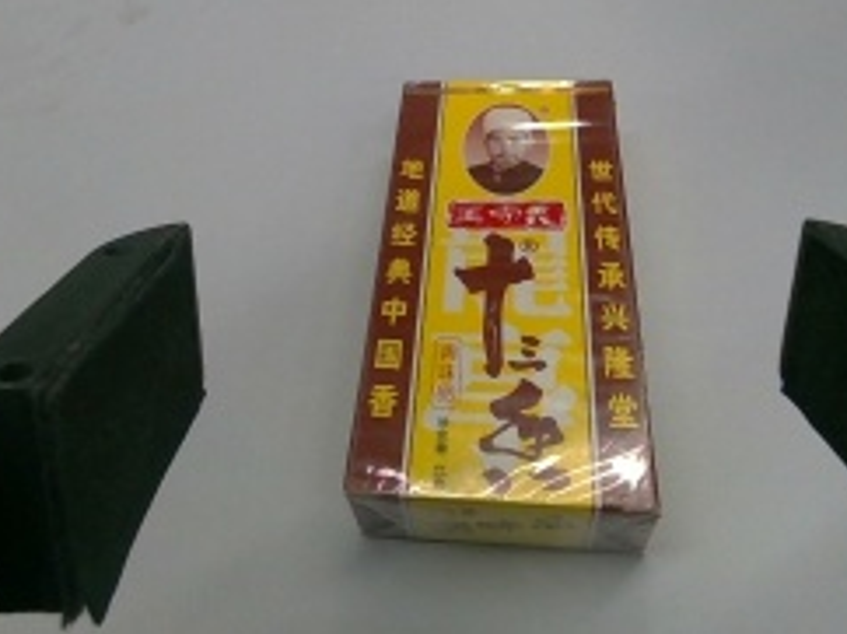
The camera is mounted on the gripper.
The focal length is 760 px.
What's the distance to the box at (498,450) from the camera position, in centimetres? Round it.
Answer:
15
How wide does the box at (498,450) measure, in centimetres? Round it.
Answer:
6
